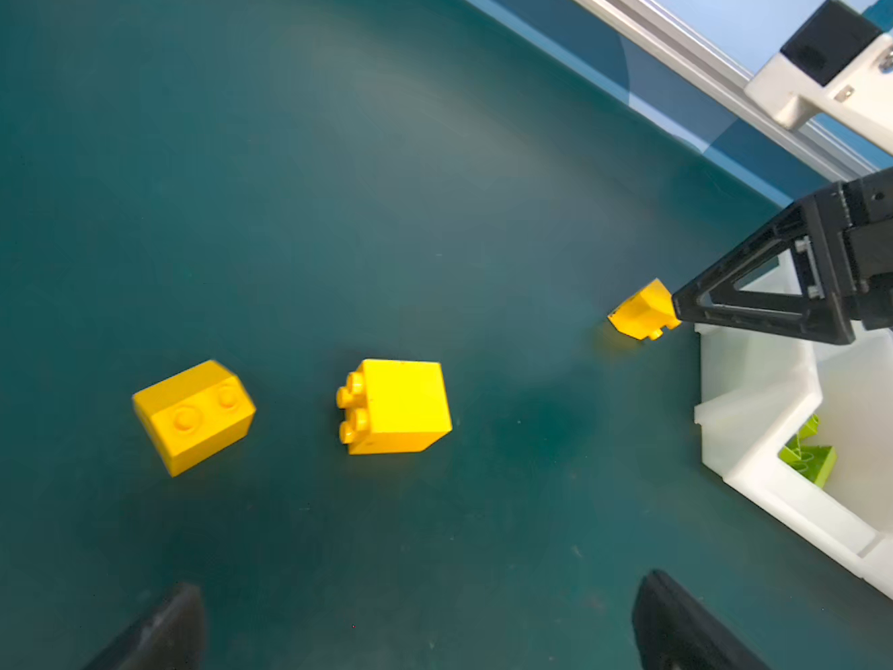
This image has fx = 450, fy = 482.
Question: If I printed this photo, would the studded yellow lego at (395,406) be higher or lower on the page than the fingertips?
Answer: higher

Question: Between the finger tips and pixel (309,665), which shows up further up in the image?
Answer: the finger tips

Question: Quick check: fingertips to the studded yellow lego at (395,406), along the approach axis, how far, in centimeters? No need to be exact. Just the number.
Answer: 10

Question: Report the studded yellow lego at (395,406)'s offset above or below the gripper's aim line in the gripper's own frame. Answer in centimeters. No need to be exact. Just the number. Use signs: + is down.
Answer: 2

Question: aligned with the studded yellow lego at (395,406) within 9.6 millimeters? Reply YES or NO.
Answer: NO

